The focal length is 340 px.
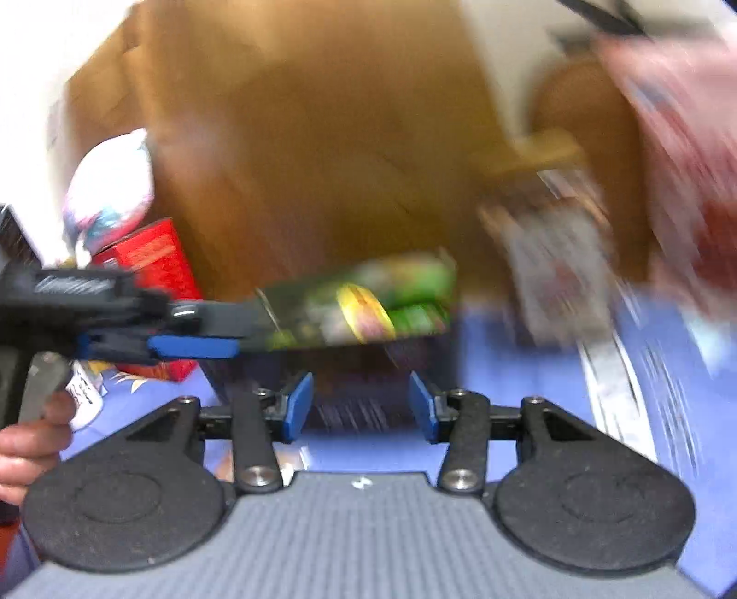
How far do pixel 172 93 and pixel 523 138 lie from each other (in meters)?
0.418

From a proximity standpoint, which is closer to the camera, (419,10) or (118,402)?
(419,10)

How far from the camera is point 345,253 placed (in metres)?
0.394

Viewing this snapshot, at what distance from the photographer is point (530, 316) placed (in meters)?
0.244

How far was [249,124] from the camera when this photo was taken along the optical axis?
337mm

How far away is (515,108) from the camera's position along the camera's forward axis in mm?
260

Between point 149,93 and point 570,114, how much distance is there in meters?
0.510

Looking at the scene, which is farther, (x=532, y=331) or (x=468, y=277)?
(x=468, y=277)

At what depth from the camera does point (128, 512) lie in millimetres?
38

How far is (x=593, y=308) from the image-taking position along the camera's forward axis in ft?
0.762

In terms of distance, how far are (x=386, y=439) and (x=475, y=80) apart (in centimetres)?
31.4

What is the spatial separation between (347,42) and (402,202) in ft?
0.578

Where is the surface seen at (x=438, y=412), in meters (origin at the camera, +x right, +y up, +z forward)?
(0.023, -0.034, 0.092)

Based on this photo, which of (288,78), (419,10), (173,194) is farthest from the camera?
(173,194)

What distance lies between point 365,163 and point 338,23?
15.3 centimetres

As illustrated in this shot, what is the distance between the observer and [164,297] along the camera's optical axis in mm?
150

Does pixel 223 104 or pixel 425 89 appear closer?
pixel 425 89

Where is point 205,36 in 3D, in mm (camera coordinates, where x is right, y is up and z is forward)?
(-181, 306, 287)

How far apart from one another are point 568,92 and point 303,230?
1.060ft

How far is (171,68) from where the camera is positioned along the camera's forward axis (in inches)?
12.61

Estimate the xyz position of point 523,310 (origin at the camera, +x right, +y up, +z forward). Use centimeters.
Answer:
(12.9, -1.2, 24.5)

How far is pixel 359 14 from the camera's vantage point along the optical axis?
0.804 ft

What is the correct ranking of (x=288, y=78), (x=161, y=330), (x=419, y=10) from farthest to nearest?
(x=288, y=78) > (x=419, y=10) > (x=161, y=330)
